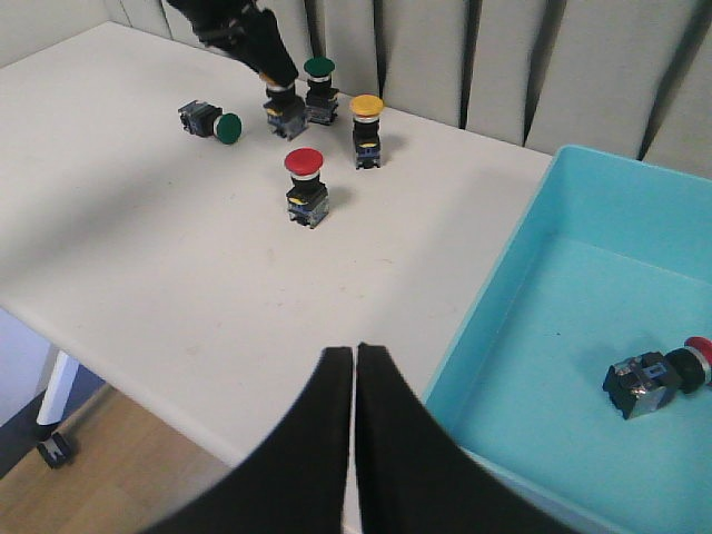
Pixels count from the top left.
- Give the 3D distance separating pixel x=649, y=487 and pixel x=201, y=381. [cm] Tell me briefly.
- The distance is about 34.3 centimeters.
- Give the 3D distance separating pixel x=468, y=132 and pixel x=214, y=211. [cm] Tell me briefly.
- The distance is about 33.5 centimeters.
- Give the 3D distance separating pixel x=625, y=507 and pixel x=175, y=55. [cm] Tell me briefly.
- The distance is about 82.9 centimeters.
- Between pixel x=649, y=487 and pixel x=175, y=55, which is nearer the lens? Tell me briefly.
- It looks like pixel x=649, y=487 is nearer.
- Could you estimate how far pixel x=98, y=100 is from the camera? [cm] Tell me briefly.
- That's 77.6 centimeters.
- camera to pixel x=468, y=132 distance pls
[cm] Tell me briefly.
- That's 70.1 centimeters.
